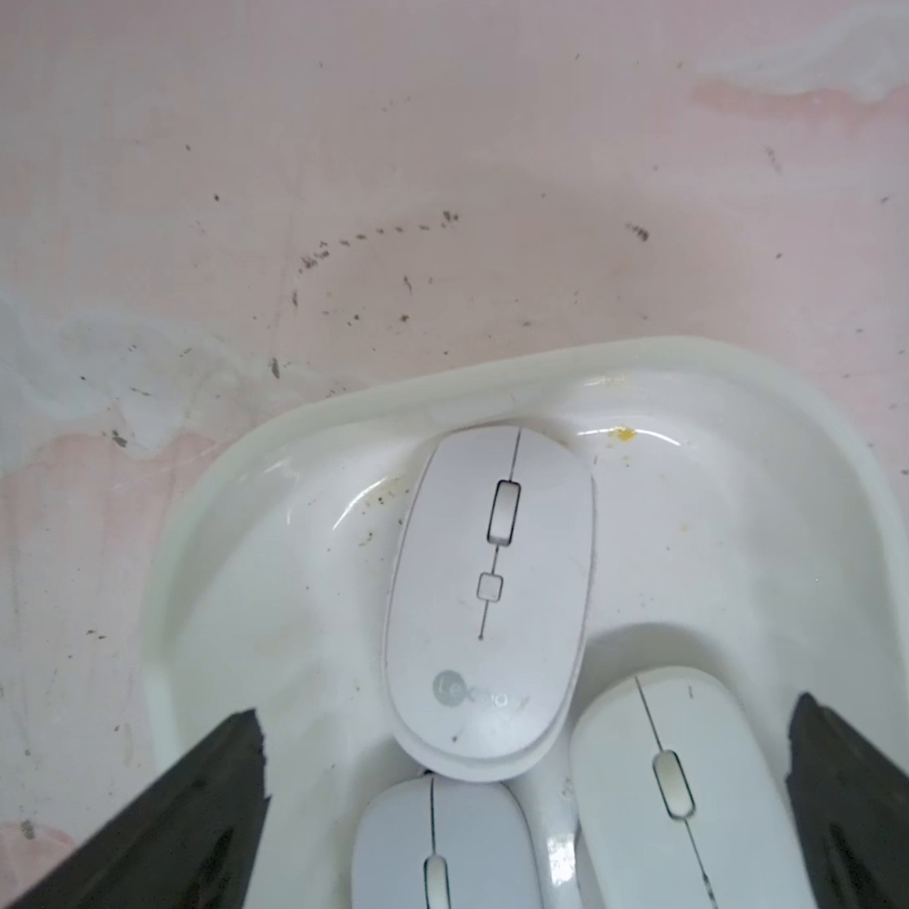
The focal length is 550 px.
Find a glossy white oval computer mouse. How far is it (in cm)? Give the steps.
Location: (440, 855)
Opposite edges: (352, 855), (532, 855)
Size in pixels = 532 − 352 = 180 px
True size ≈ 5.4 cm
Distance from the camera = focal length × true size / size in pixels = 550 × 5.4 / 180 = 16.5 cm
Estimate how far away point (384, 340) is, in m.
0.18
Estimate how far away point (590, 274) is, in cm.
17.9
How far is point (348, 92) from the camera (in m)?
0.18
